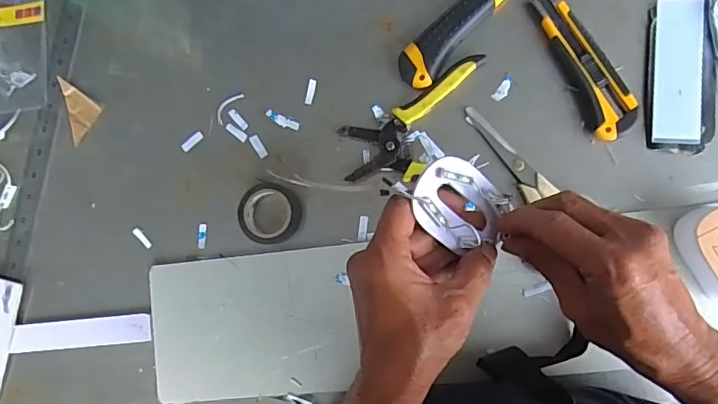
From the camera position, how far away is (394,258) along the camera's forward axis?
0.986 feet

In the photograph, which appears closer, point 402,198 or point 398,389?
point 398,389

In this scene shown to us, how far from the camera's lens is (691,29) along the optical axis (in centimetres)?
45.3

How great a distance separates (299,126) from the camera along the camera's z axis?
51.0 centimetres

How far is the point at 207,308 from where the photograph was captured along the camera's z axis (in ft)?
1.64

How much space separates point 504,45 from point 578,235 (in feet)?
0.87

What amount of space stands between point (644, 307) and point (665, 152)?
0.792ft

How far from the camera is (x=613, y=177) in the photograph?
45.9cm

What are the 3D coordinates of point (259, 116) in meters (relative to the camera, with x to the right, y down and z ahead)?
(-0.104, -0.089, 0.516)

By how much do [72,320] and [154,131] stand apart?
22.0 cm

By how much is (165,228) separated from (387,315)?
12.42 inches

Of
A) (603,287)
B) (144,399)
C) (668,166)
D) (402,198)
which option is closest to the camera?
(603,287)

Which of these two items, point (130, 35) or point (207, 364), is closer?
point (207, 364)

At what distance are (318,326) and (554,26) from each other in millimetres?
365

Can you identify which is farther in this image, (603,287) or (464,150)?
(464,150)

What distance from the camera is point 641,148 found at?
0.46m

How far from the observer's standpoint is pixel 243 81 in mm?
524

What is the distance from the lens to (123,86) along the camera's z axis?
0.54 metres

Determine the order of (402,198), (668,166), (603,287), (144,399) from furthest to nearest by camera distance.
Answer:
(144,399) > (668,166) > (402,198) > (603,287)

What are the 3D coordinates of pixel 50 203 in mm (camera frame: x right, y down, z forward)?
(-337, 1, 542)

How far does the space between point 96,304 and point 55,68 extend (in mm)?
265

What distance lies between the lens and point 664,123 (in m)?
0.45

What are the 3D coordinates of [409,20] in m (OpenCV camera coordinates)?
(0.050, -0.181, 0.496)
